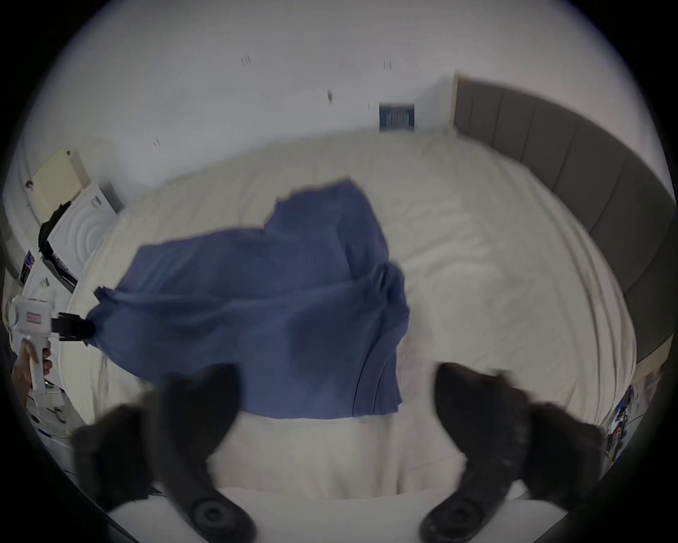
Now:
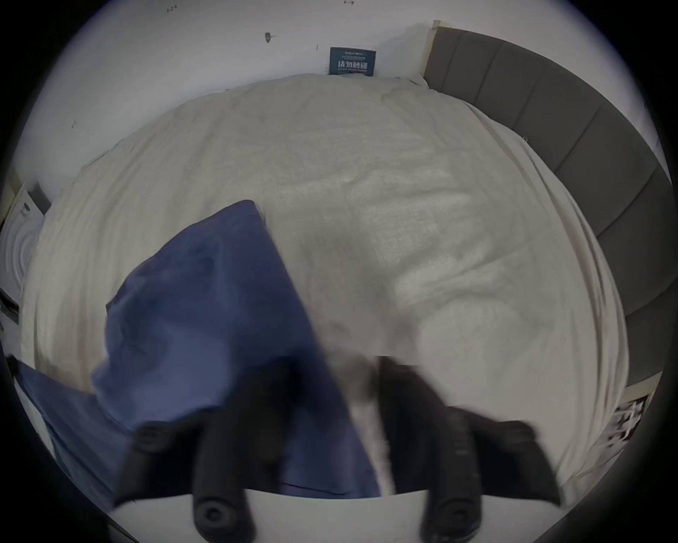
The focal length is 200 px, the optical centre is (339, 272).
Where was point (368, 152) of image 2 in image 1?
[415, 193]
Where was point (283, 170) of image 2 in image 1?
[372, 202]
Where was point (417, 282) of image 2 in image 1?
[440, 252]
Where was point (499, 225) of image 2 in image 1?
[491, 229]
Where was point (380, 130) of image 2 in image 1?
[422, 179]
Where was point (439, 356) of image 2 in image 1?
[451, 282]
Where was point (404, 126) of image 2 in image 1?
[436, 174]
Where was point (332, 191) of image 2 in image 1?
[398, 213]
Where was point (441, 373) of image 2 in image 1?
[453, 289]
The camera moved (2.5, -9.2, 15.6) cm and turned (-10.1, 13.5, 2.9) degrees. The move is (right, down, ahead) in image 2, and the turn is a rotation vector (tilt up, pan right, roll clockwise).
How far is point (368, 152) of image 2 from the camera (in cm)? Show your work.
Same point in image 1: (415, 193)
Lens distortion: too large to triangulate
Depth ≈ 19.1 cm
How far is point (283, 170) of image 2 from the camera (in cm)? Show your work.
Same point in image 1: (372, 202)
Lens distortion: too large to triangulate
Depth ≈ 16.9 cm
